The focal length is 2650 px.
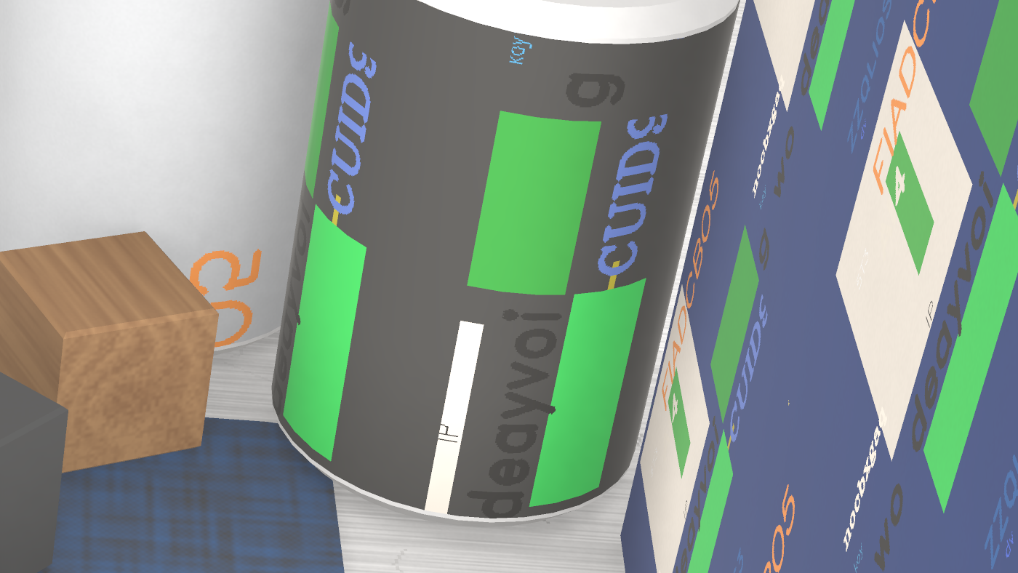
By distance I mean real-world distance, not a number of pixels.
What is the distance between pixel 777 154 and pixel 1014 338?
0.133 m

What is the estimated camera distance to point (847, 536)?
0.347m

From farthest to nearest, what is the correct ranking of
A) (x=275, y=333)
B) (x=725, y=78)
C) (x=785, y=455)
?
1. (x=725, y=78)
2. (x=275, y=333)
3. (x=785, y=455)

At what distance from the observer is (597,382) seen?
0.496 metres

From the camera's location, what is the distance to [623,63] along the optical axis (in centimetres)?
45.8

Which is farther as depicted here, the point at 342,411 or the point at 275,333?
the point at 275,333

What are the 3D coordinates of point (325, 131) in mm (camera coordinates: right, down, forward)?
(-34, -28, 487)

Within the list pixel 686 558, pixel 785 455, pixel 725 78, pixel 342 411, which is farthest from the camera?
pixel 725 78

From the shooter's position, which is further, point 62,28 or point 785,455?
point 62,28

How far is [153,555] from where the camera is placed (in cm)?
48.3

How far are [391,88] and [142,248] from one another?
0.244 ft

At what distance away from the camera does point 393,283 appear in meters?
0.482

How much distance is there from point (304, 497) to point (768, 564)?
0.141 metres

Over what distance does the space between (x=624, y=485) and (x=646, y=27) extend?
113 millimetres

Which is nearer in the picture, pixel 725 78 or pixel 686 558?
pixel 686 558

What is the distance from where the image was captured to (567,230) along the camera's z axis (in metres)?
0.473

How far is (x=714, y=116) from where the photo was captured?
27.21 inches

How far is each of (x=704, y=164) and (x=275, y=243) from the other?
0.161 m

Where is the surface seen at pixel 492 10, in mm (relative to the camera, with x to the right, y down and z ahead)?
(-3, -47, 453)

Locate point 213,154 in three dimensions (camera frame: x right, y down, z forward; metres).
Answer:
(-0.058, -0.026, 0.517)

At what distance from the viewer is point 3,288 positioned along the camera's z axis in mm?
503

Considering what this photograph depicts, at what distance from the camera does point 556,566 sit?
1.655 ft

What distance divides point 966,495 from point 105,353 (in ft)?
0.751
